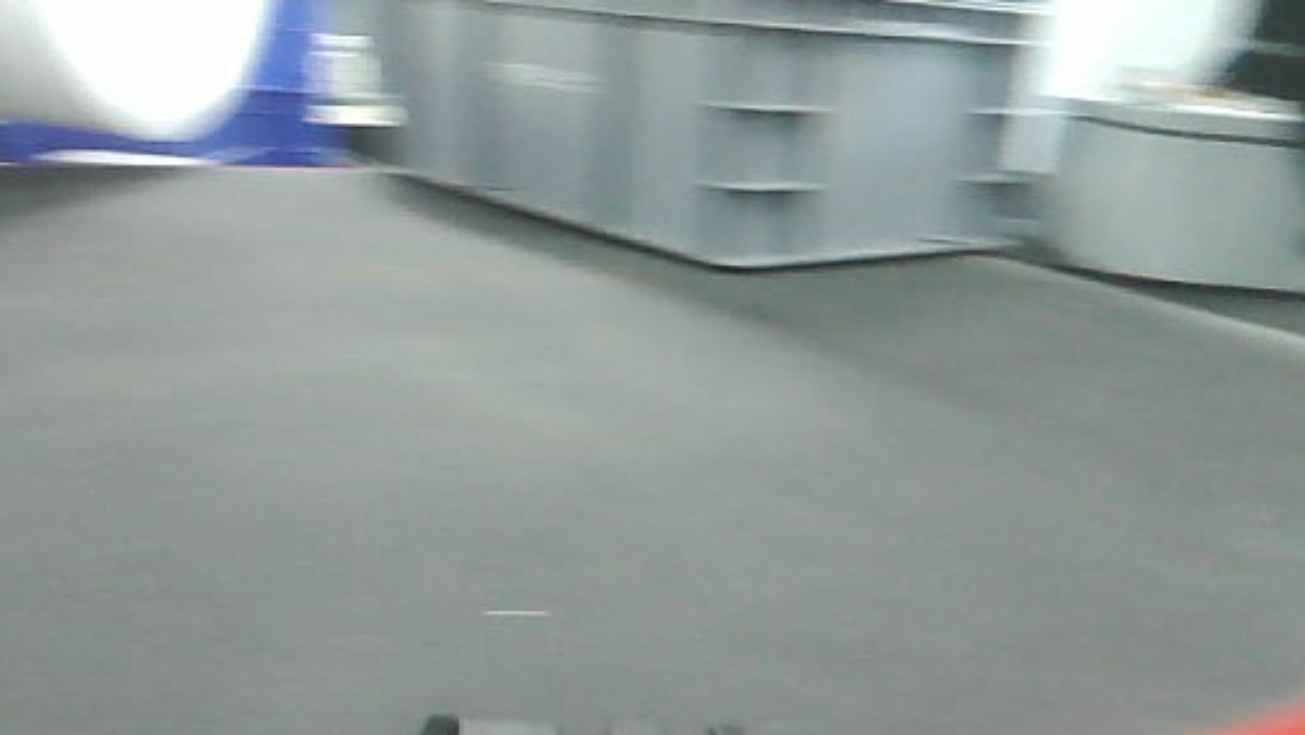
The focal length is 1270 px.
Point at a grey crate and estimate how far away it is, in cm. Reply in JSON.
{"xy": [749, 122], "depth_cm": 96.7}
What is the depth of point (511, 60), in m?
1.197
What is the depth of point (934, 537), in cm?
52.6
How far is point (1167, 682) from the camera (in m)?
0.425
